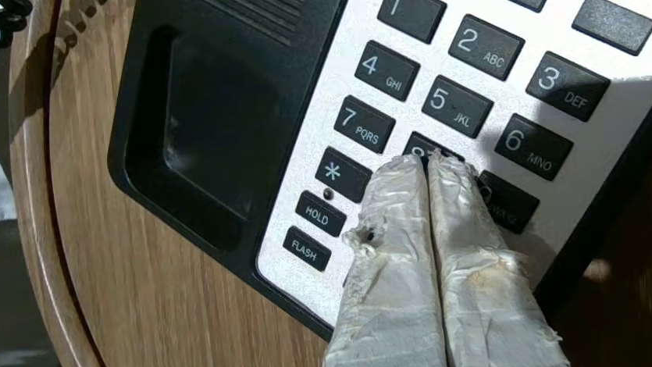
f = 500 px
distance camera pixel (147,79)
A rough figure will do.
around 17 cm
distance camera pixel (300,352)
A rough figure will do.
around 19 cm
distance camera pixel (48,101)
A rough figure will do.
around 25 cm
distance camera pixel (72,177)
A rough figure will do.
around 25 cm
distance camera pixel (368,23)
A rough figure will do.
around 12 cm
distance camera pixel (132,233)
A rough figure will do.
around 23 cm
